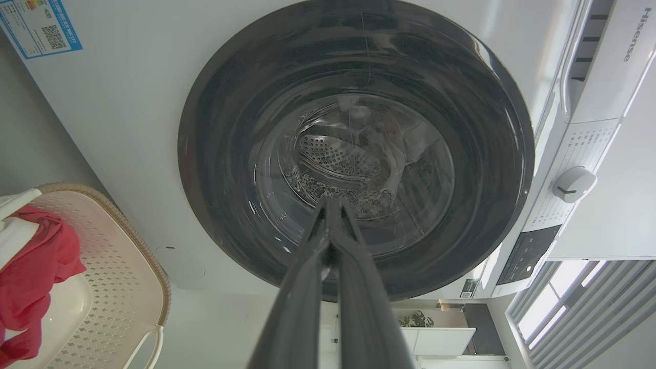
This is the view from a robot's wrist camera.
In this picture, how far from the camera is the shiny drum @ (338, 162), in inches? 16.2 inches.
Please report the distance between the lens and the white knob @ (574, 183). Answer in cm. 34.9 centimetres.
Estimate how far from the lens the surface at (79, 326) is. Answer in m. 0.397 metres.
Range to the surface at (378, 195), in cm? 43.5 centimetres.
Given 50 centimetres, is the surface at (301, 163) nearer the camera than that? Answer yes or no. Yes.
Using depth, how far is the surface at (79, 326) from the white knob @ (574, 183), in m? 0.824 metres.
